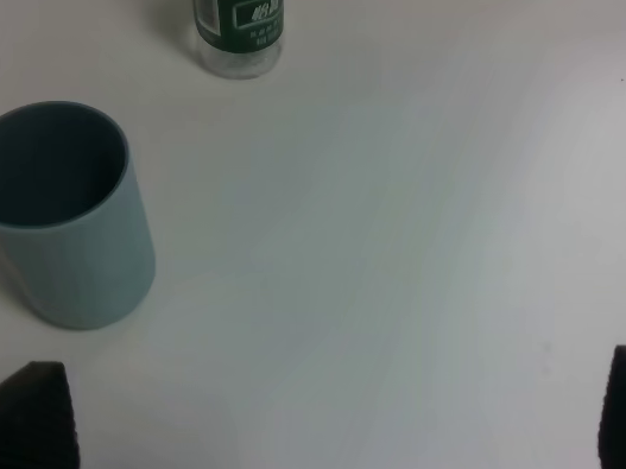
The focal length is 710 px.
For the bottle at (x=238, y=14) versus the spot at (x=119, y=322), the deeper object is the bottle at (x=238, y=14).
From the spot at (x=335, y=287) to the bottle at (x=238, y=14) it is 16.8 centimeters.
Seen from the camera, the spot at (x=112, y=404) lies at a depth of 33.3 centimeters.
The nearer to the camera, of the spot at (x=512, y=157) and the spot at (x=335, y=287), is the spot at (x=335, y=287).
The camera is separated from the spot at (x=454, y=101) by 45.5 centimeters.
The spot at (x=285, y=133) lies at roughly 44.0 centimeters from the camera.
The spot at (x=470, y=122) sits 44.4 centimeters from the camera.
